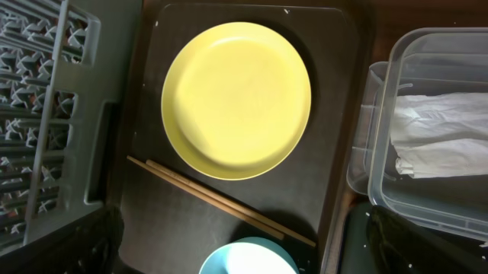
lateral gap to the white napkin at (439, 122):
right: 18.7 cm
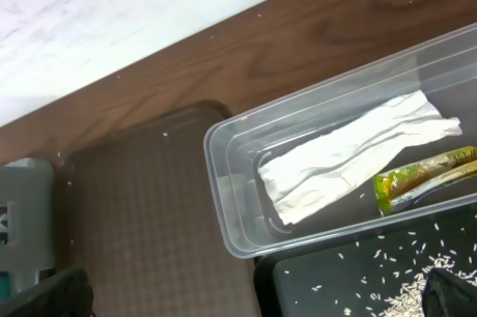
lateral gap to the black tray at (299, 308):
right: 5.0 cm
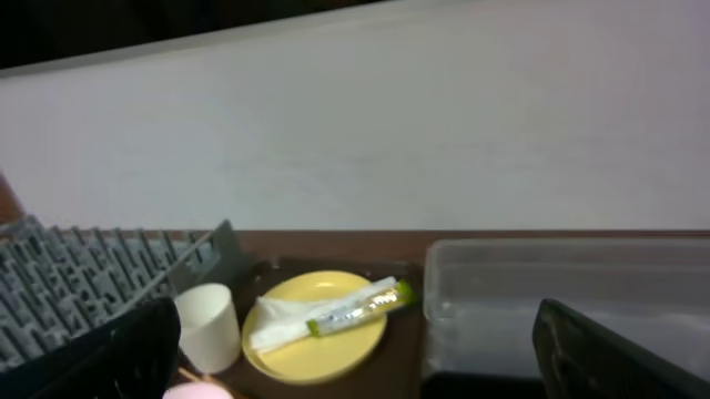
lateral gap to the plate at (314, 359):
left: 4.5 cm
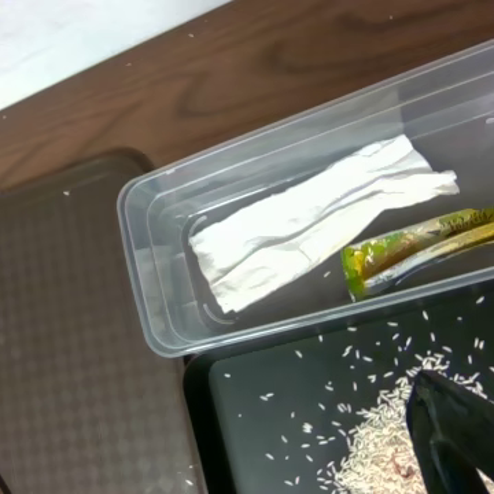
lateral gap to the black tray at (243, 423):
right: 5.0 cm
